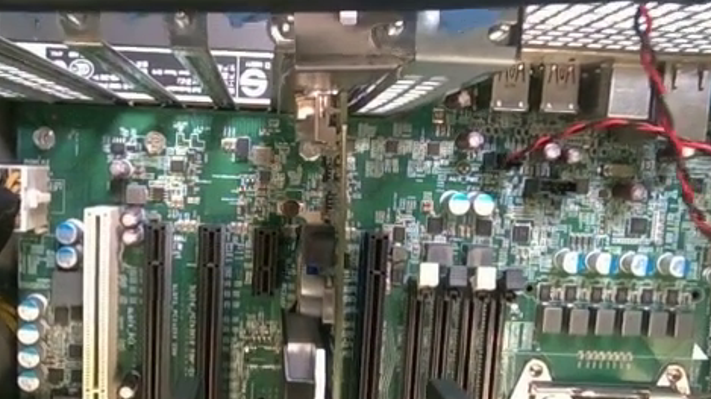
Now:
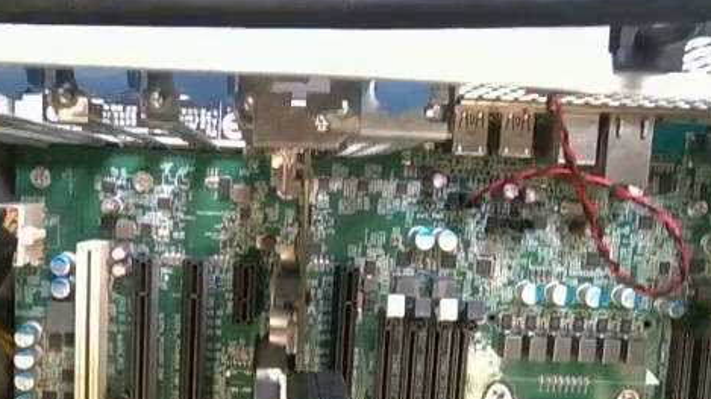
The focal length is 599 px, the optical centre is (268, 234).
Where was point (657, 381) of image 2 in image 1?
[705, 356]
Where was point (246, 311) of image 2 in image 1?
[267, 282]
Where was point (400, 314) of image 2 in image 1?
[434, 284]
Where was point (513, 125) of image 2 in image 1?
[556, 77]
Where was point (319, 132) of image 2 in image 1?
[368, 58]
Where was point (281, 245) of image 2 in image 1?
[304, 210]
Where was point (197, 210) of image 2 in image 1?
[213, 173]
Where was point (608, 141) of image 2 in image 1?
[663, 94]
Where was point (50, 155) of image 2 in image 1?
[55, 113]
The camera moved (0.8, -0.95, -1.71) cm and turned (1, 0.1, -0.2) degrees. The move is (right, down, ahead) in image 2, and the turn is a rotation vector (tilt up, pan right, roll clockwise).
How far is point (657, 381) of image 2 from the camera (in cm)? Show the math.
Same point in image 1: (705, 356)
Lens distortion: small
Corrected for the turn = (705, 356) rotated by (-1, -0.1, 0.2) degrees = (705, 368)
Parallax in x = 705 - 657 = 48 px
Pixels from centre = 705 - 268 = 437 px
Depth = (focal length × move right - pixels from centre × move ahead) / parallax = (599 × 0.8 - 437 × (-1.71)) / 48 = (479.2 - (-747.27)) / 48 = 1226.47 / 48 = 25.6 cm
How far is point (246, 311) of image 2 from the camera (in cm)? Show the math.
Same point in image 1: (267, 282)
Lens distortion: small
Corrected for the turn = (267, 282) rotated by (-1, -0.1, 0.2) degrees = (266, 293)
Parallax in x = 266 - 246 = 20 px
Pixels from centre = 266 - 268 = -2 px
Depth = (focal length × move right - pixels from centre × move ahead) / parallax = (599 × 0.8 - (-2) × (-1.71)) / 20 = (479.2 - 3.42) / 20 = 475.78 / 20 = 23.8 cm
